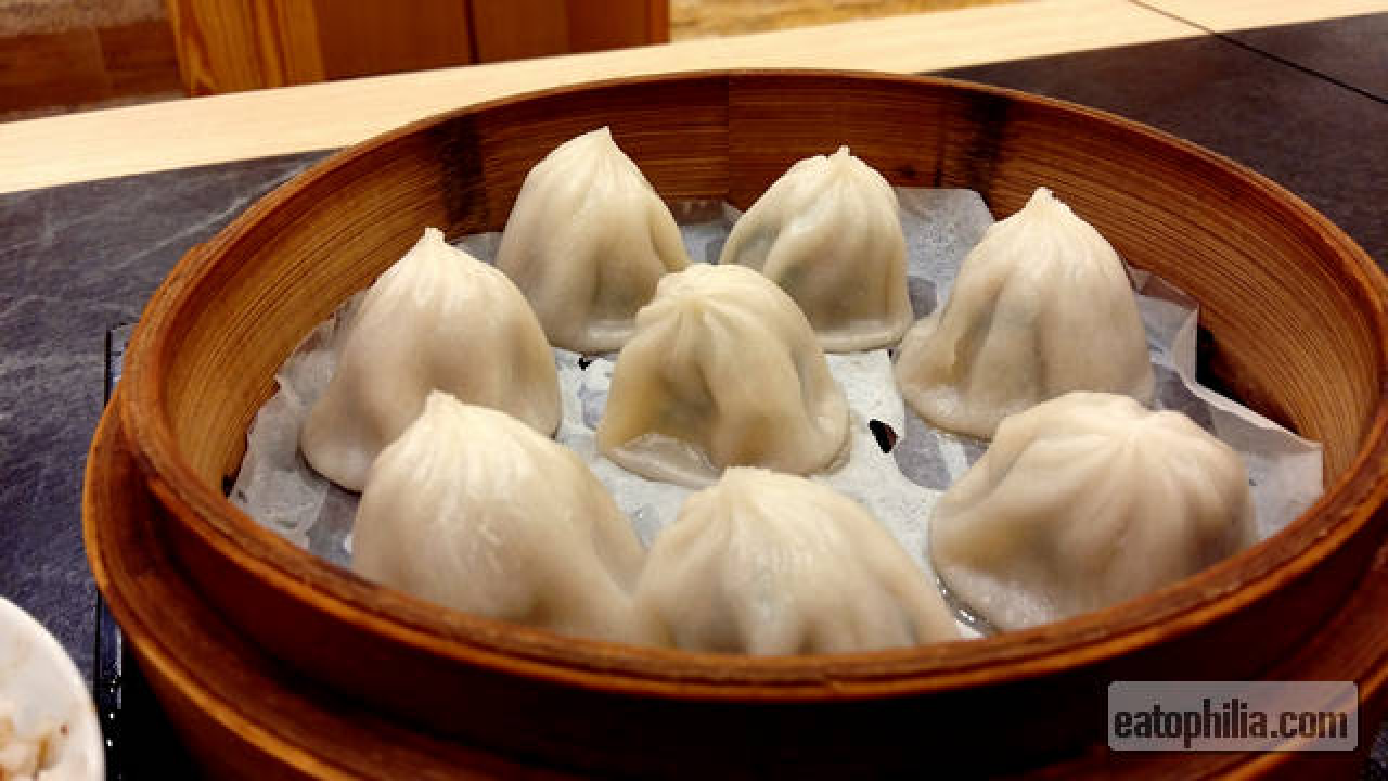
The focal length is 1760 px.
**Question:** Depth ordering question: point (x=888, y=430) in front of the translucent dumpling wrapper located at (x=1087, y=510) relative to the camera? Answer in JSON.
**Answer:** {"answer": false}

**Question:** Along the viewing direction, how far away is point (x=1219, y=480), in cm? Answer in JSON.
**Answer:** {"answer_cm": 26.0}

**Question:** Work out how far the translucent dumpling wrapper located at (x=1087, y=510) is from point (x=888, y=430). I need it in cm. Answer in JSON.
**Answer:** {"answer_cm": 5.6}

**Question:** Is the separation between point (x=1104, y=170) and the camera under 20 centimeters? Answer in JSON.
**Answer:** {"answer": false}

